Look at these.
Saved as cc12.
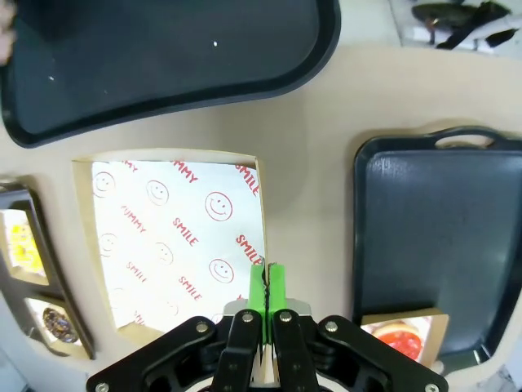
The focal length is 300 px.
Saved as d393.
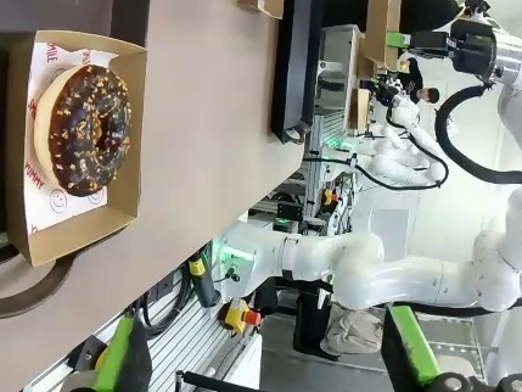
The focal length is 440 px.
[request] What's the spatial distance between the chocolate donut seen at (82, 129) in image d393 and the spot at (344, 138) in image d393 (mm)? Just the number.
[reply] 2551
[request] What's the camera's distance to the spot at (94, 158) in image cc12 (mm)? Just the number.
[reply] 360
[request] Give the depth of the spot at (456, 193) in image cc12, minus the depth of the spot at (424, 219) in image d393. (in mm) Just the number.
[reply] -3621
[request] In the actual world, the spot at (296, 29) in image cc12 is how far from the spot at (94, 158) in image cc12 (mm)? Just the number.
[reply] 309
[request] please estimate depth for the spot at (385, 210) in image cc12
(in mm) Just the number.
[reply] 332
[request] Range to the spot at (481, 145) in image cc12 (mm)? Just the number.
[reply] 291
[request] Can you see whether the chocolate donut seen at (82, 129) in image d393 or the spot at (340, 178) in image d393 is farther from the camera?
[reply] spot at (340, 178) in image d393
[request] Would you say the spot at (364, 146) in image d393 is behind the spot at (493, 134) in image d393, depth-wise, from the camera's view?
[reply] no
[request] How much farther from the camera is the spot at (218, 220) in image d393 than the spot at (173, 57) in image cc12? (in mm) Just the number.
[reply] 360
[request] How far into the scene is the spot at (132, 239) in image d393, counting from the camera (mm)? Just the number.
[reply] 433
